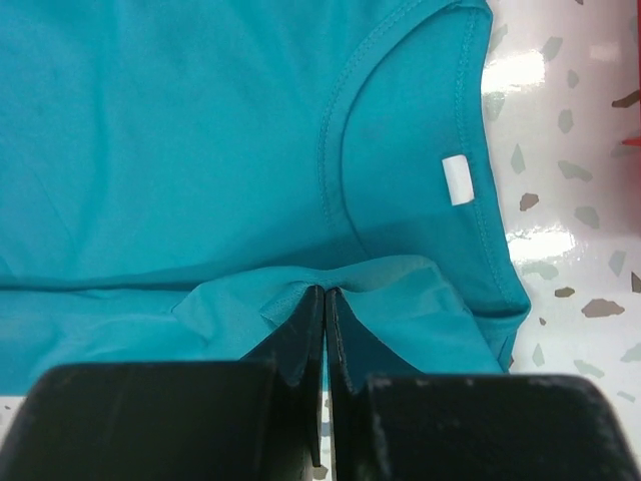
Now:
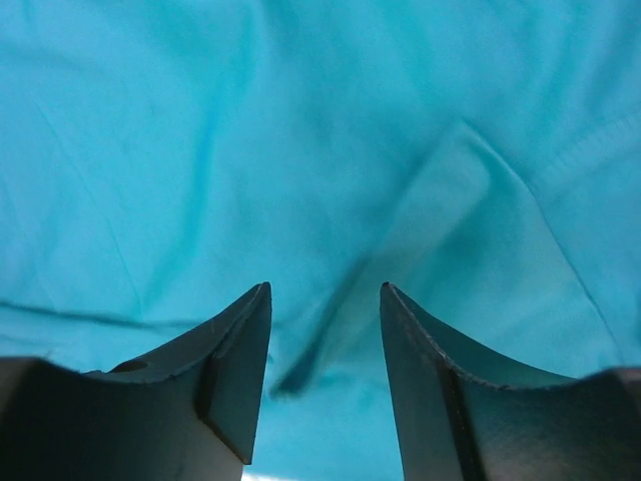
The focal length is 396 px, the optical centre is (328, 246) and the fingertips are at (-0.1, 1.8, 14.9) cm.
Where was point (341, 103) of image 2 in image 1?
[192, 34]
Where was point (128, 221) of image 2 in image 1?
[53, 173]
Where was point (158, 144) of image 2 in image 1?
[64, 102]
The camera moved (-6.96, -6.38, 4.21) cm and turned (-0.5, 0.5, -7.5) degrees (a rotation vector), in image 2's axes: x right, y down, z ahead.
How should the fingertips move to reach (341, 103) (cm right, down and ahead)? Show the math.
Same point in image 1: (192, 34)
Lens distortion: small
With the camera's turn undone = (192, 34) rotated by (0.5, -0.5, 7.5) degrees = (217, 13)
Parallax in x = 217 - 341 = -124 px
Pixels from centre = 217 - 328 = -111 px
Depth = (focal length * move right - pixels from centre * move ahead) / parallax = (396 * (-6.96) - (-111) * 4.21) / (-124) = (-2756.16 - (-467.31)) / (-124) = -2288.85 / (-124) = 18.5 cm
Right of the camera = (x - centre x) * depth / focal length = (341 - 328) * 18.5 / 396 = 0.6 cm
Down from the camera = (y - centre y) * depth / focal length = (103 - 246) * 18.5 / 396 = -6.7 cm
Offset = (right, down, depth) - fingertips = (0.6, -6.7, 18.5) - (-0.1, 1.8, 14.9) = (0.7, -8.5, 3.6) cm
Between the fingers? no
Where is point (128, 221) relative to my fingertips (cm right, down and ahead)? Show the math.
Same point in image 1: (53, 173)
Lens distortion: small
With the camera's turn undone = (53, 173) rotated by (0.5, -0.5, 7.5) degrees = (60, 133)
Parallax in y = 133 - 221 = -88 px
Pixels from centre = 133 - 246 = -113 px
Depth = (focal length * move down - pixels from centre * move ahead) / parallax = (396 * (-6.38) - (-113) * 4.21) / (-88) = (-2526.48 - (-475.73)) / (-88) = -2050.75 / (-88) = 23.3 cm
Right of the camera = (x - centre x) * depth / focal length = (128 - 328) * 23.3 / 396 = -11.8 cm
Down from the camera = (y - centre y) * depth / focal length = (221 - 246) * 23.3 / 396 = -1.5 cm
Offset = (right, down, depth) - fingertips = (-11.8, -1.5, 23.3) - (-0.1, 1.8, 14.9) = (-11.7, -3.3, 8.4) cm
Between the fingers? no
